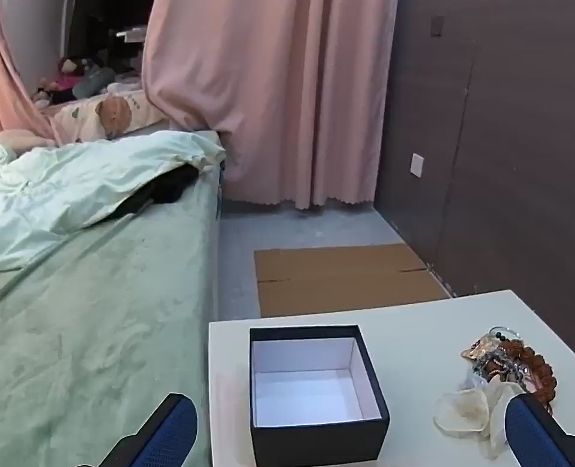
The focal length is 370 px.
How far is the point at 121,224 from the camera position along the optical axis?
69.1cm

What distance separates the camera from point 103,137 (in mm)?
1628

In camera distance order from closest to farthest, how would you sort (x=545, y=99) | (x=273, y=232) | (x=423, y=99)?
(x=545, y=99) → (x=423, y=99) → (x=273, y=232)

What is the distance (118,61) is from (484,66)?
2700 mm

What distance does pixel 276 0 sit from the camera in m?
1.40

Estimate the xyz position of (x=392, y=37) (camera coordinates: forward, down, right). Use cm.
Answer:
(163.4, -101.5, 48.3)

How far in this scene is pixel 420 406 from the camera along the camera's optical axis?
30.8cm

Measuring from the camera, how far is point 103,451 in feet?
0.85

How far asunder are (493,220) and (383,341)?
801 mm

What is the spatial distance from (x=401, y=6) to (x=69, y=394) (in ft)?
6.33

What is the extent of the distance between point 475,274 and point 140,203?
39.72 inches

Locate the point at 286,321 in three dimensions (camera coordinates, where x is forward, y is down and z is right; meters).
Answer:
(0.431, 0.105, -0.002)

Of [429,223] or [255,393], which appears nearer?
[255,393]

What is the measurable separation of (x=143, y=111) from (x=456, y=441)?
5.907ft

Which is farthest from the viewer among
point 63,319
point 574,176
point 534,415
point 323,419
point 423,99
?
point 423,99

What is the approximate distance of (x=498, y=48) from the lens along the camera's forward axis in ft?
2.98

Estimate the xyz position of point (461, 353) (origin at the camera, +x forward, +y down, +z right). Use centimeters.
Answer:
(37.1, 13.5, 19.7)

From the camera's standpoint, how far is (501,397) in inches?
10.68

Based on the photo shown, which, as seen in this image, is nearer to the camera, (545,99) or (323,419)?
(323,419)

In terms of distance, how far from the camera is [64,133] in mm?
1568

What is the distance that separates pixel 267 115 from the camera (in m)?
1.63

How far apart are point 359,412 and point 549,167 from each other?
82.4 centimetres

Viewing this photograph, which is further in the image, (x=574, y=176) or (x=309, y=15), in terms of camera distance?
(x=309, y=15)
